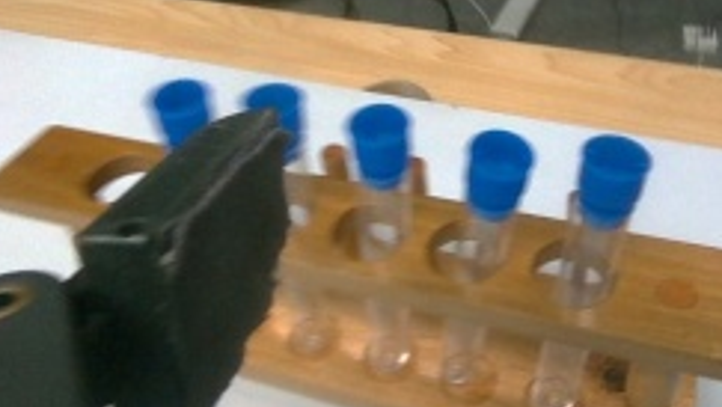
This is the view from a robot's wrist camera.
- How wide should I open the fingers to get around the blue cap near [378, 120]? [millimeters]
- 13 millimeters
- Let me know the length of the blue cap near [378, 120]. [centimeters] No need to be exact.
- 2 centimeters
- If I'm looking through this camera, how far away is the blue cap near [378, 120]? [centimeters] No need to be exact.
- 17 centimeters
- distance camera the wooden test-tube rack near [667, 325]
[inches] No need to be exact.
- 6 inches
